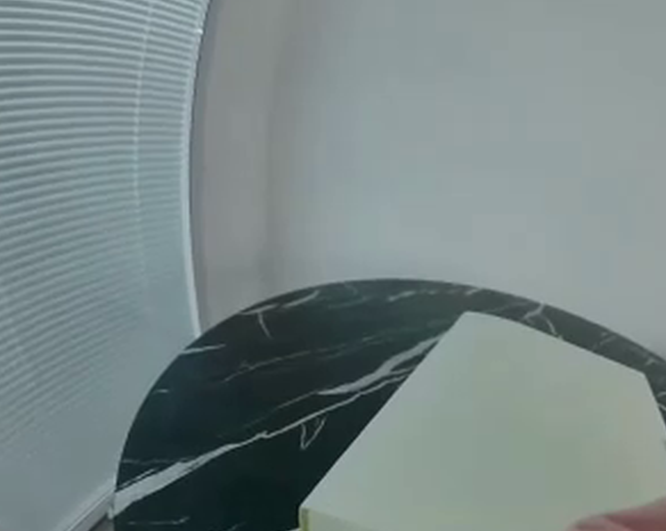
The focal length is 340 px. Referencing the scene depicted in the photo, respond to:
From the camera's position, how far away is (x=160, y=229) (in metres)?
1.057

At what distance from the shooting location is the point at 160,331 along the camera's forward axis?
109.7 centimetres

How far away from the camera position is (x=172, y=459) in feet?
0.841

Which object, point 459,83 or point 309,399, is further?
point 459,83

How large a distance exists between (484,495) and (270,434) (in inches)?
7.63

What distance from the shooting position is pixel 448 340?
0.327 m

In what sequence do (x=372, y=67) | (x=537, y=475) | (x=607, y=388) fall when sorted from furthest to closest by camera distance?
(x=372, y=67) > (x=607, y=388) > (x=537, y=475)

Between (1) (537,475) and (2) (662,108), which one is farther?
(2) (662,108)

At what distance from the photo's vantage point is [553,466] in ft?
0.530

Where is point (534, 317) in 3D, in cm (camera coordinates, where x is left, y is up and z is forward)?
(-37.1, -8.6, 56.6)

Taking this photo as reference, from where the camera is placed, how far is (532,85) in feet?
2.634

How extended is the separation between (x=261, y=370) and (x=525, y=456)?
287 mm

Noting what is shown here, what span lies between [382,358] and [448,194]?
0.714 metres

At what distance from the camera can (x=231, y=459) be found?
0.841 feet

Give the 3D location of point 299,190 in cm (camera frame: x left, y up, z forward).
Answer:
(11.6, 25.6, 126.5)

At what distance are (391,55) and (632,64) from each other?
66.1 centimetres

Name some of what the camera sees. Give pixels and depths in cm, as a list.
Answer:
- board [498, 438]: 19.1 cm

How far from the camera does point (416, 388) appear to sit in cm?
24.8
